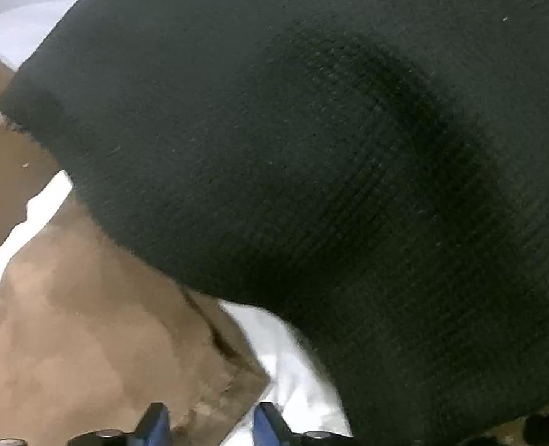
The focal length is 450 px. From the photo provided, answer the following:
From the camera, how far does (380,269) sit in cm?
10.5

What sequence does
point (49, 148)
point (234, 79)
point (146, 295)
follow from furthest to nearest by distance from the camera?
1. point (146, 295)
2. point (49, 148)
3. point (234, 79)

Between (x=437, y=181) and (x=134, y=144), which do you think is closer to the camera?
(x=437, y=181)

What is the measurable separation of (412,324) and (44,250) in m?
0.240

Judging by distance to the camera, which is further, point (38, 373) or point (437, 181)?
point (38, 373)

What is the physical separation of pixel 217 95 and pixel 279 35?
0.021m

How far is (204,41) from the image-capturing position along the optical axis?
0.117m

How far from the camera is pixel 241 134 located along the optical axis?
0.348ft

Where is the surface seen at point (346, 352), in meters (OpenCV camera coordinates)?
(0.019, 0.033, 0.117)

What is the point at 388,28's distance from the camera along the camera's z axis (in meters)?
0.097

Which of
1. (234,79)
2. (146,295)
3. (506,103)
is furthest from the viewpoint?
(146,295)

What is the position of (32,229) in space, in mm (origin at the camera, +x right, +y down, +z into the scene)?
(-162, 0, 281)

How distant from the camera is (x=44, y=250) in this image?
266 mm

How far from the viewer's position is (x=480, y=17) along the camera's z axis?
0.093 m

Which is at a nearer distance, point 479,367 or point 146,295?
point 479,367

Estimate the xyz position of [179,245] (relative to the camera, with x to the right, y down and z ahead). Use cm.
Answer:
(-2.3, 0.5, 10.9)

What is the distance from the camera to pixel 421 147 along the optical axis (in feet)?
0.308

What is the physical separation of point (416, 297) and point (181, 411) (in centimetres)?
11.2

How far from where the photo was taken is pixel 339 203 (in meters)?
0.103

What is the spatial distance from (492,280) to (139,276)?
0.173m

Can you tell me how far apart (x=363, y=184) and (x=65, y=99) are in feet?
0.317

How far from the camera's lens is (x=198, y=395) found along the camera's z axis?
16.8 centimetres

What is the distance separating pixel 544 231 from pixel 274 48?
0.072 metres
